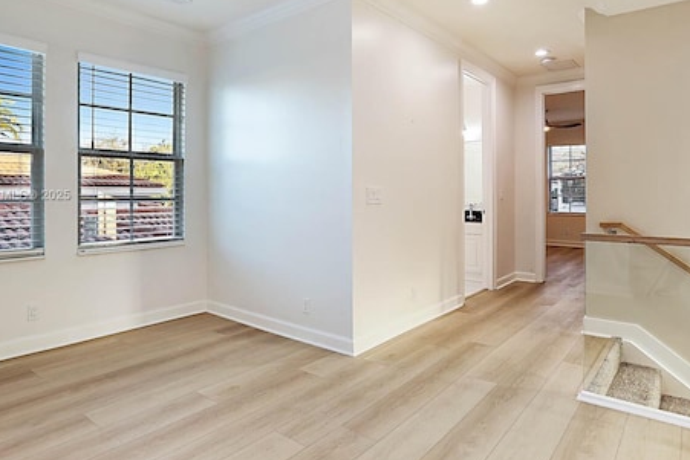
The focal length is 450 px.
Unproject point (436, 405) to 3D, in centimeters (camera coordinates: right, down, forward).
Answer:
(54, 101, 269)

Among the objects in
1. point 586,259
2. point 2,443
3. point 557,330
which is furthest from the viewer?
point 557,330

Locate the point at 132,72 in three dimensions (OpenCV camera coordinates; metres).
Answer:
(-1.91, -1.43, 4.09)

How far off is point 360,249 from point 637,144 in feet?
8.04

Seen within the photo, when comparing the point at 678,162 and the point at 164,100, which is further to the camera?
the point at 164,100

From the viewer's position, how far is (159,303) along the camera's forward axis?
4.44m

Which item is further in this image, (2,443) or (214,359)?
(214,359)

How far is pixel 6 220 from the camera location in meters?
3.52

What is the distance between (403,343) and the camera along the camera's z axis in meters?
3.76

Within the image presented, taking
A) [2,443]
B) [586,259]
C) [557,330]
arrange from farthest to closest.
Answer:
[557,330]
[586,259]
[2,443]

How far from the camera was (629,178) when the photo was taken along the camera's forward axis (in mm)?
3668

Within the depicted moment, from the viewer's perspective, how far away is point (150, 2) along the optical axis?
374cm

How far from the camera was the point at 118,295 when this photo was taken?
413 centimetres

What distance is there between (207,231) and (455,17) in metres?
3.19

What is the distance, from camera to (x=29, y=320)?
11.9 feet

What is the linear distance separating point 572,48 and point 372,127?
9.22 ft

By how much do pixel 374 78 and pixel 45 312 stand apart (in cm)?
317

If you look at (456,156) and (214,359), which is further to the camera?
(456,156)

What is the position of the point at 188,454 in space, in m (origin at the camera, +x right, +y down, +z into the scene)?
(-0.73, 1.05, 2.26)

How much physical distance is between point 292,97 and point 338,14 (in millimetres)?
769

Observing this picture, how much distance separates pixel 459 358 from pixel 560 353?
31.0 inches

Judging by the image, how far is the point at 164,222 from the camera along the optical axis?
4478 millimetres

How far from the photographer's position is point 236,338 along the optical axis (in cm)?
393
